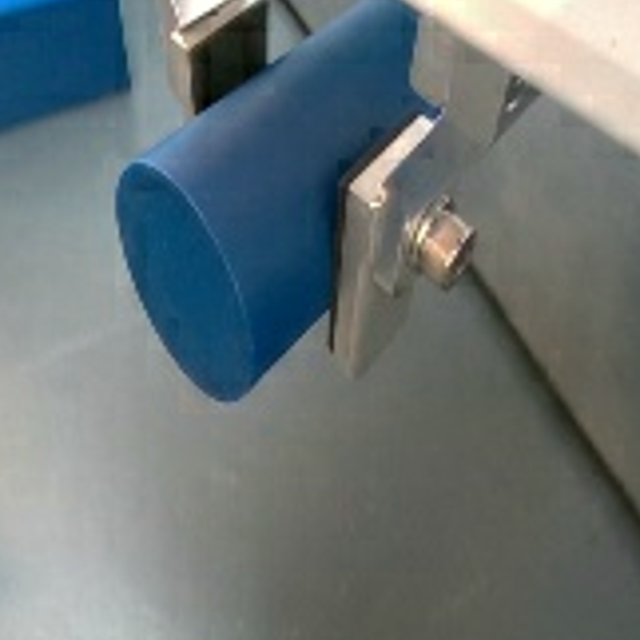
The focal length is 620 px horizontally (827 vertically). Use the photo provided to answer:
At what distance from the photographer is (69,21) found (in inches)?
12.90

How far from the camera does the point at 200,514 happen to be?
0.226 metres

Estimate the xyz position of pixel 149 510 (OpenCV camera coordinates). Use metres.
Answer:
(-0.064, 0.054, 0.226)

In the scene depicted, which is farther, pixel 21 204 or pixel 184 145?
pixel 21 204

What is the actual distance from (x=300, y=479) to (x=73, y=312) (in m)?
0.121

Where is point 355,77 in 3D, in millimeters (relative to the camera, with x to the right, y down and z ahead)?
(7, -37, 130)

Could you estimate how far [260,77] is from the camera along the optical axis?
12.9 cm

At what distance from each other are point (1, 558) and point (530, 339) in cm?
21.9

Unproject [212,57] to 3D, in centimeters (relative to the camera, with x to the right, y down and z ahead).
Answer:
(-2.3, -4.3, 13.6)

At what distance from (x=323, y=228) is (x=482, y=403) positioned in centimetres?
16.2

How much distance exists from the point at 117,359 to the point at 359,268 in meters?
0.178

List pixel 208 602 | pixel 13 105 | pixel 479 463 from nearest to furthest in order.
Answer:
pixel 208 602 < pixel 479 463 < pixel 13 105

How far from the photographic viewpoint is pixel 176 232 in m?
0.114

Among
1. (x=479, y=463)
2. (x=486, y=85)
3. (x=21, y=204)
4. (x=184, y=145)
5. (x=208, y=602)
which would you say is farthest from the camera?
(x=21, y=204)

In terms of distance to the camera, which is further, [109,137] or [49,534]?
[109,137]

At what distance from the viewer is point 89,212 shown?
30.8 centimetres

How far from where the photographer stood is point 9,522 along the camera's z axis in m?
0.219

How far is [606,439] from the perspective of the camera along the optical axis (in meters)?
0.243

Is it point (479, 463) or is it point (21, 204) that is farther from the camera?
point (21, 204)

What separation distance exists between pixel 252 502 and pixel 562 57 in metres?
0.185

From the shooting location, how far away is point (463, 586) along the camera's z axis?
220 millimetres

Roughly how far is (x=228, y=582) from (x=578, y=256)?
0.169 metres

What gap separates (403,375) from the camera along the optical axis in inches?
10.50
